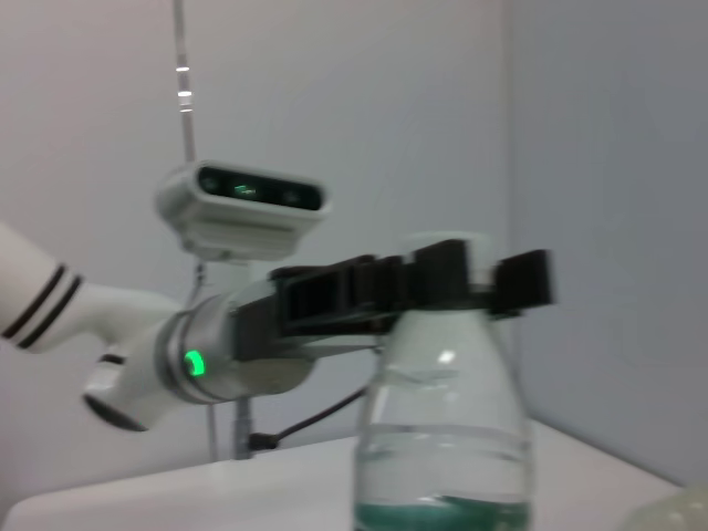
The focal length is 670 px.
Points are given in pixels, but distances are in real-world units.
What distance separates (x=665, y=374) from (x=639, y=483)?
0.105 m

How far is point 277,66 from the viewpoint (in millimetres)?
769

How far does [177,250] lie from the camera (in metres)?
0.749

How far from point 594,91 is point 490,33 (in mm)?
200

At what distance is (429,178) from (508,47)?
0.626 feet

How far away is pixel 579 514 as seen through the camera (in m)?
0.576

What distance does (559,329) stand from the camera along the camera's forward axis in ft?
2.572

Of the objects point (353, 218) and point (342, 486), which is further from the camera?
point (353, 218)

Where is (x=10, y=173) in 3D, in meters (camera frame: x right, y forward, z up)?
(-0.360, 0.694, 0.096)

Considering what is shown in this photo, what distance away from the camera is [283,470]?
0.721 m

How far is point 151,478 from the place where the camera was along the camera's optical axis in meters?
0.729

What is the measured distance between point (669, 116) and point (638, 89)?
4.9cm

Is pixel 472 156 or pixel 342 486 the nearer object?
pixel 342 486

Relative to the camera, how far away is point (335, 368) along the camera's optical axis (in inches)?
32.18

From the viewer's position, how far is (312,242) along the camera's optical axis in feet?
2.611

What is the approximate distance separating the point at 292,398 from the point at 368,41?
435 mm

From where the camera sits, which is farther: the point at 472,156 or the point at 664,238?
the point at 472,156

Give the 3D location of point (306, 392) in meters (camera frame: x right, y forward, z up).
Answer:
(-0.066, 0.810, -0.152)

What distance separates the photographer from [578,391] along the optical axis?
2.495 ft

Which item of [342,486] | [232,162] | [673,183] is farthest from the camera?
[232,162]

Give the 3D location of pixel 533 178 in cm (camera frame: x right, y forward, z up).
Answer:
(20.7, 80.8, 10.6)

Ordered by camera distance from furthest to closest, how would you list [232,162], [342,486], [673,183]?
[232,162] > [342,486] > [673,183]

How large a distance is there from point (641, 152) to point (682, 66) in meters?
0.085
